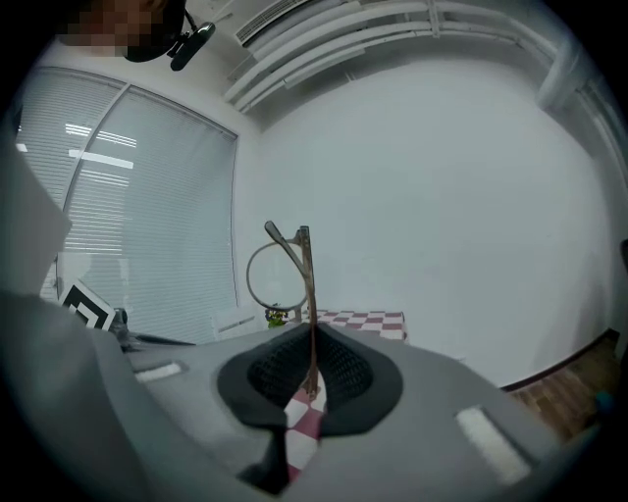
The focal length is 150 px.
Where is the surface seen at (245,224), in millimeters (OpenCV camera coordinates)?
(-562, -217, 1110)

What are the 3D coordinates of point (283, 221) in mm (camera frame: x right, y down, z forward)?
(-255, -233, 1116)

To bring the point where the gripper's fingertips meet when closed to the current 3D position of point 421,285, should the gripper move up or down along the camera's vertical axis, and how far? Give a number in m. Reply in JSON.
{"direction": "down", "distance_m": 0.127}

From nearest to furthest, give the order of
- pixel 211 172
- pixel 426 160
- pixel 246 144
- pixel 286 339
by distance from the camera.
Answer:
pixel 286 339
pixel 426 160
pixel 211 172
pixel 246 144

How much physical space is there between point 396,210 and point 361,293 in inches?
20.05

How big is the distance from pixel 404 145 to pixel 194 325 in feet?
5.41

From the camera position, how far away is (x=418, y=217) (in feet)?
2.22

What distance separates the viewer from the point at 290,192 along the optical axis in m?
1.08

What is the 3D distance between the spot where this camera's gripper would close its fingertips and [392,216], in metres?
0.80

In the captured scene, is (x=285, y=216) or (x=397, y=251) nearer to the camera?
(x=397, y=251)

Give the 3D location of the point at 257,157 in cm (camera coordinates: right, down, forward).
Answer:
(-58.4, -93.8, 128.0)

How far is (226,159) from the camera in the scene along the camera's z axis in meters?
1.01

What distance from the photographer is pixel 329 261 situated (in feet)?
3.04

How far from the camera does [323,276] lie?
946 mm

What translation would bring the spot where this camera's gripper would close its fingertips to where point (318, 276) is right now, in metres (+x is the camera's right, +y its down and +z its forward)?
(0.022, 0.111, 0.858)

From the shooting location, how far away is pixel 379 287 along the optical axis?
2.539 feet

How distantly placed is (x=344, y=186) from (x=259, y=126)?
53.37 inches

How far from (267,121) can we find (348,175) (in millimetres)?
1339

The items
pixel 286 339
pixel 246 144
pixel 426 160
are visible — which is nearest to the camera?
pixel 286 339

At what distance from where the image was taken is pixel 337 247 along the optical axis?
0.90 meters

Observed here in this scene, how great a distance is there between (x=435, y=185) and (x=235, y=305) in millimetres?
1453

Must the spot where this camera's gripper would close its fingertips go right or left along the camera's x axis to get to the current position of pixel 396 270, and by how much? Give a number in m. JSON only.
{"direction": "right", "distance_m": 0.438}

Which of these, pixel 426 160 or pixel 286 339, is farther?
pixel 426 160

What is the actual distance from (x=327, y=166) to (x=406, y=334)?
3.777 feet

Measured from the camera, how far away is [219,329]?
75.8cm

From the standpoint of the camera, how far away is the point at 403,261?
2.340ft
